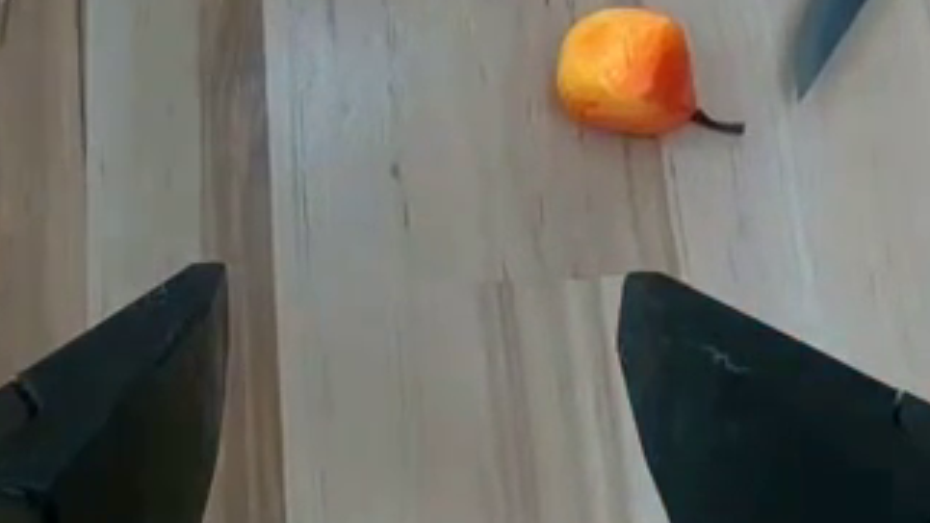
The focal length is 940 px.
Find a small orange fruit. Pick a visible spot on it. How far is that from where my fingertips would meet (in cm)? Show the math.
Where the fingertips would meet: pixel (431, 330), depth ≈ 11.0 cm
Small orange fruit: pixel (622, 65), depth ≈ 21.4 cm
Ahead = object depth - fingertip depth = 21.4 - 11.0 = 10.4 cm
Right of the fingertips ≈ 5.3 cm
Down from the fingertips ≈ -4.2 cm
Straight-line distance = sqrt(ahead^2 + right^2 + down^2) = sqrt(10.4^2 + 5.3^2 + (-4.2)^2) = 12.4 cm
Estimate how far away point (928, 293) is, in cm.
23.1
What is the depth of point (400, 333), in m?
0.222
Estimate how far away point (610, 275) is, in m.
0.228
